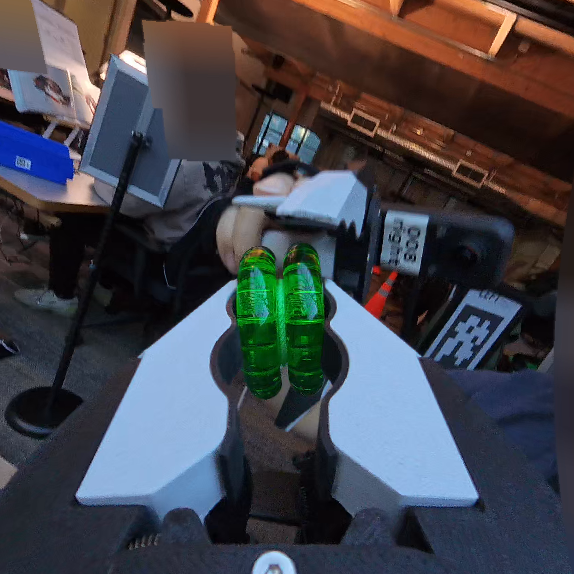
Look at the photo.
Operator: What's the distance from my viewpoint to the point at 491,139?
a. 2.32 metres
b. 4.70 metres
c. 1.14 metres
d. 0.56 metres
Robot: b
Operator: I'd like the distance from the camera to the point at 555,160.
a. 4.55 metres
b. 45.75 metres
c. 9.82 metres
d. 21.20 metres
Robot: a
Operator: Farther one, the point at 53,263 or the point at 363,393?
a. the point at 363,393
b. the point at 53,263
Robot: b
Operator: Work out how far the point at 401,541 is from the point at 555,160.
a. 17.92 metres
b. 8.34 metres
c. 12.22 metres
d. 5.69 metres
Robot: d
